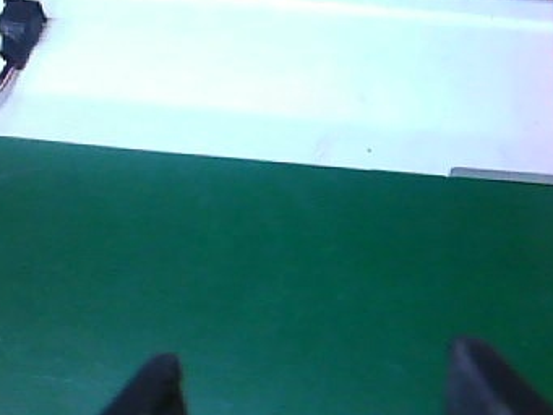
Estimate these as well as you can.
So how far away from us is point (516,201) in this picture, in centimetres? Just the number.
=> 31.0
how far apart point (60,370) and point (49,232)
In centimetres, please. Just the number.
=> 5.5
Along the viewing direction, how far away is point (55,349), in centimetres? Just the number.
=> 28.8
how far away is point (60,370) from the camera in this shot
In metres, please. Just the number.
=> 0.284
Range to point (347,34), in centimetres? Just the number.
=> 44.8
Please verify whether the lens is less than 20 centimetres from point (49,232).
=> no
